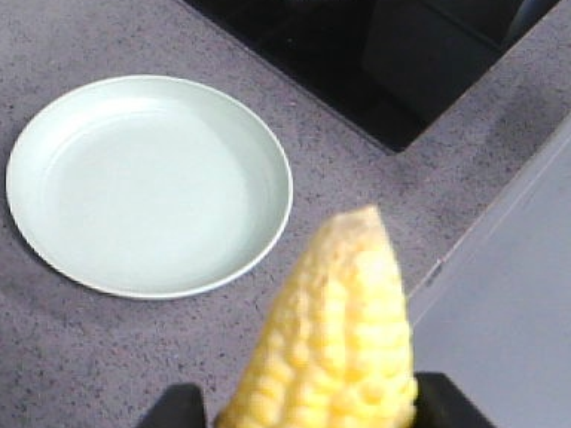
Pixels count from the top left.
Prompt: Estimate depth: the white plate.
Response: approximately 545 millimeters

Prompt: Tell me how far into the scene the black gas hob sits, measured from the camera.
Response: approximately 710 millimeters

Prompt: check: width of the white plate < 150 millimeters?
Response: nope

